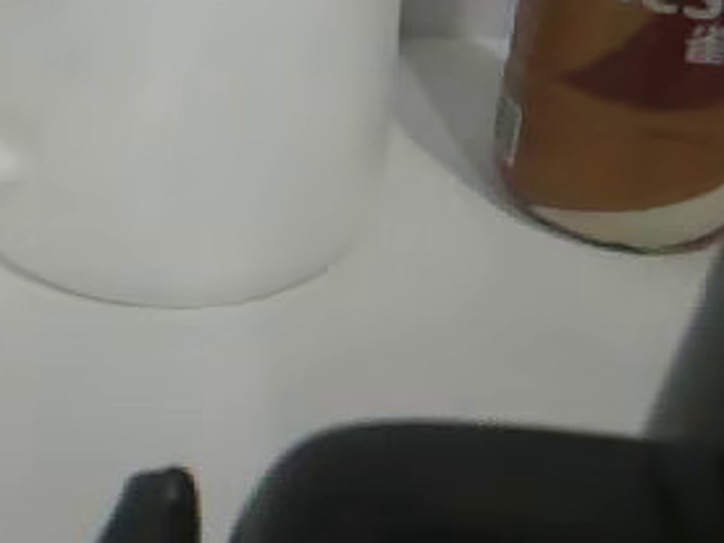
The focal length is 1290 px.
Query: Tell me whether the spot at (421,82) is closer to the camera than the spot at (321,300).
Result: Nope.
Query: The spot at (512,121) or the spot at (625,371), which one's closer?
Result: The spot at (625,371).
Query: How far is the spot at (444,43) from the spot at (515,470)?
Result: About 282 mm.
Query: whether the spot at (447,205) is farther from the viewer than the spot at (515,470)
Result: Yep.
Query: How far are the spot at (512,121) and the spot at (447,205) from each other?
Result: About 22 mm.
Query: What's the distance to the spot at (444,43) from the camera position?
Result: About 357 mm.
